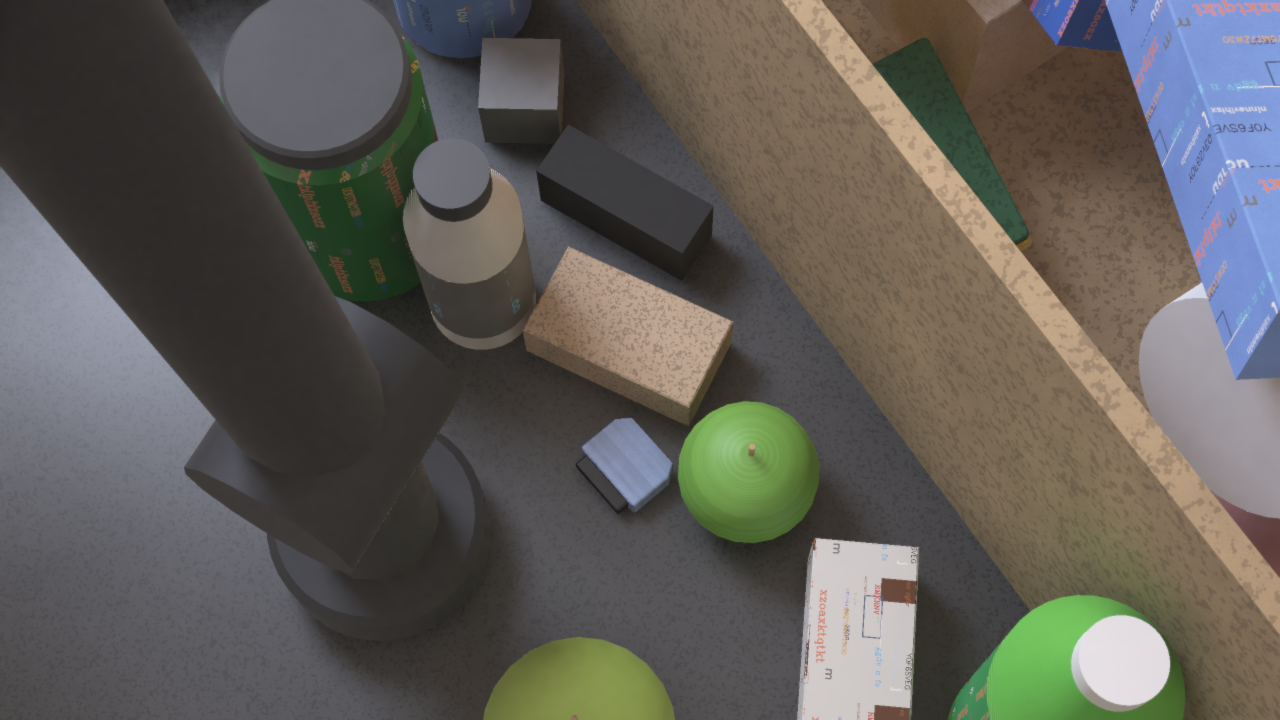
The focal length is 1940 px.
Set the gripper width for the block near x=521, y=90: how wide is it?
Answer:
0.038 m
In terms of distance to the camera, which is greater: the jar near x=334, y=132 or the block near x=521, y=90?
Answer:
the block
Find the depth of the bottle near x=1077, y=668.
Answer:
0.646 m
